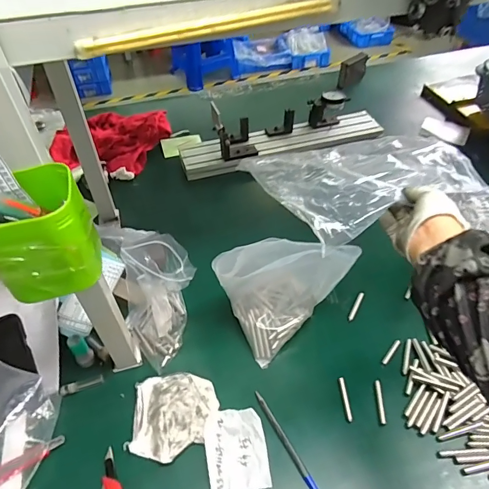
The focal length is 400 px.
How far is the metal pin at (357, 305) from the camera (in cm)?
63.1
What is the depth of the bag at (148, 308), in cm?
54.5
